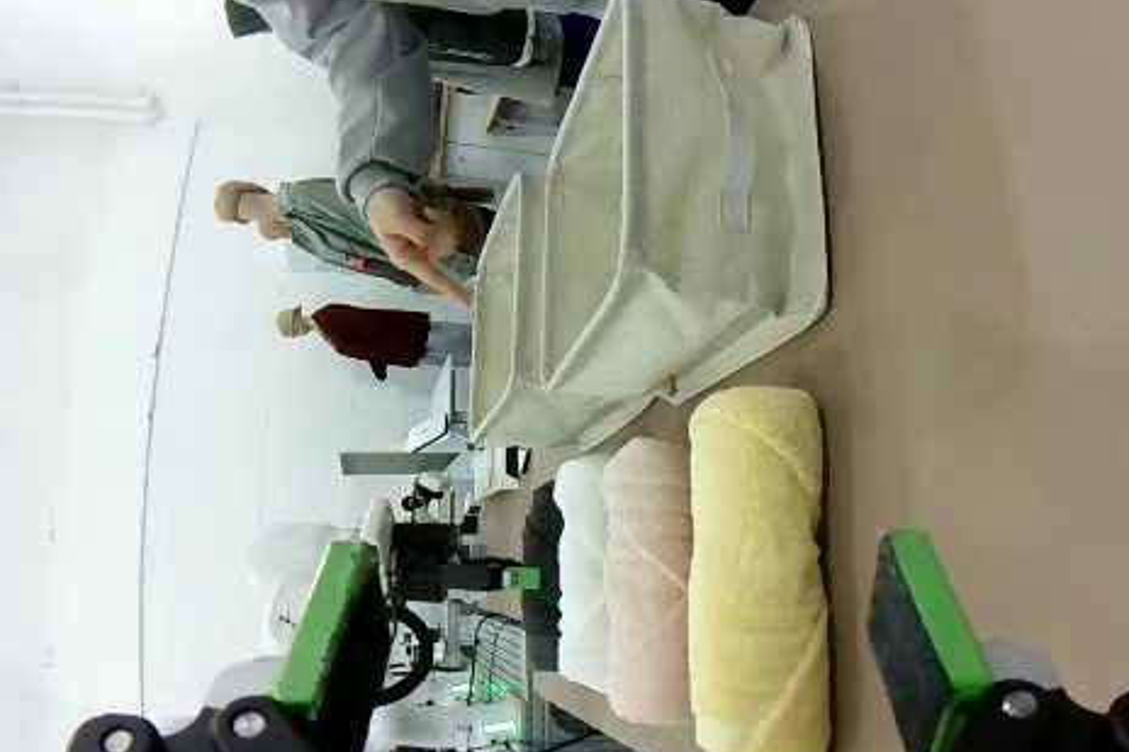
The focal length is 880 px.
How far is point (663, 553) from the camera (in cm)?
63.6
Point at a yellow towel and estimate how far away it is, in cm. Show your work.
Pixel: (757, 592)
Opposite edges: (689, 582), (821, 582)
Apparent size = 821 - 689 = 132 px
True size: about 7.6 cm
Distance from the camera = focal length * true size / apparent size = 880 * 7.6 / 132 = 50.7 cm
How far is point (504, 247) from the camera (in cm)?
96.0
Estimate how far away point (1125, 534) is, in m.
0.294
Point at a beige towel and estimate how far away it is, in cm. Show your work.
Pixel: (650, 470)
Opposite edges: (646, 439), (646, 724)
Apparent size = 724 - 439 = 285 px
True size: about 21.4 cm
Distance from the camera = focal length * true size / apparent size = 880 * 21.4 / 285 = 66.1 cm
